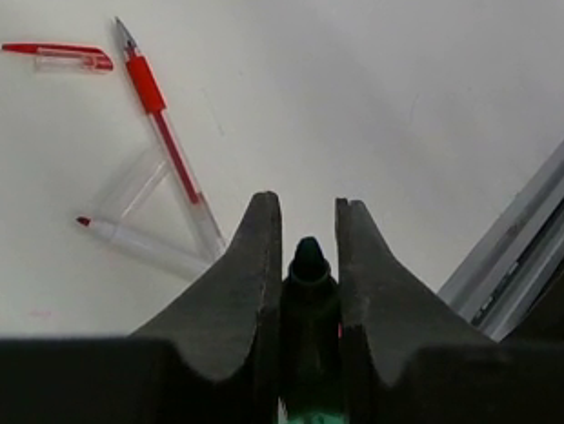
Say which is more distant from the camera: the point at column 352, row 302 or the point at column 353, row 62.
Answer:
the point at column 353, row 62
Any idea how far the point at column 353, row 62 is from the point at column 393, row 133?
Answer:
5.1 centimeters
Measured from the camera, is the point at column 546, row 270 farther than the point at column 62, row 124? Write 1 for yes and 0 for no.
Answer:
1
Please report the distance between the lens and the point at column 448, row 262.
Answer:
43.0 centimeters
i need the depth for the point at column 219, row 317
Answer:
8.8 centimeters
